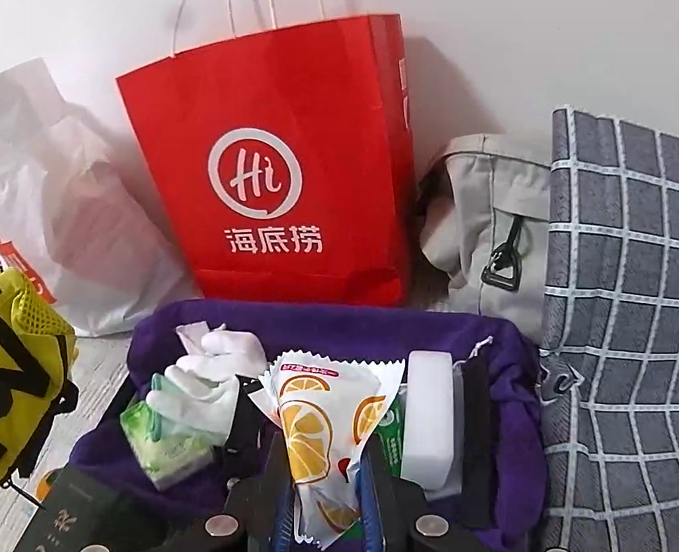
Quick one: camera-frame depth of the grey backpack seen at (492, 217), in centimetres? 33.1 cm
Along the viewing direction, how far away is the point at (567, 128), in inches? 9.5 in
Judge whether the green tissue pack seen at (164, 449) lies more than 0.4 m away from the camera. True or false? false
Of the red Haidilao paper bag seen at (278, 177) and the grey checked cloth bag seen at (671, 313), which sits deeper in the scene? the red Haidilao paper bag
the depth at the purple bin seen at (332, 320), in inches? 14.7 in
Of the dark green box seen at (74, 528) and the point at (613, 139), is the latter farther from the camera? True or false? true
